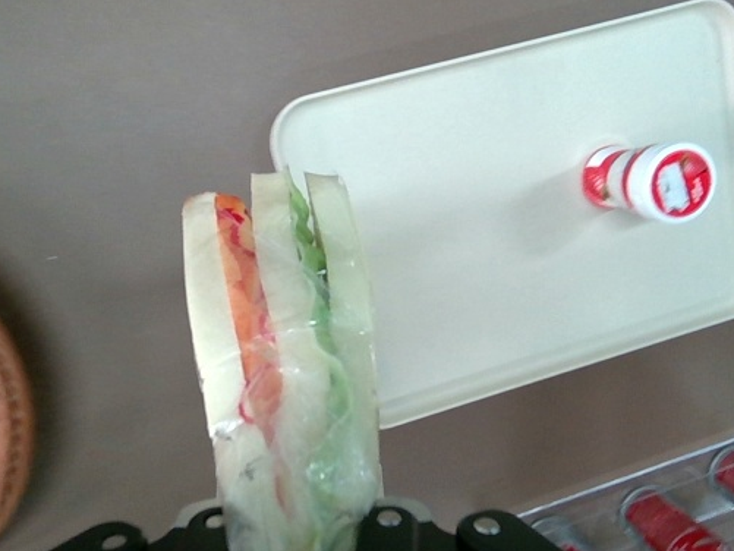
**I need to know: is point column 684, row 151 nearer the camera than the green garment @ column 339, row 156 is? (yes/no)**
Can't see any green garment.

**hey which is further back, the tray @ column 485, row 211 or point column 699, row 500**
Point column 699, row 500.

**Depth-wise, point column 189, row 535 or the sandwich: which comes first?**
Point column 189, row 535.

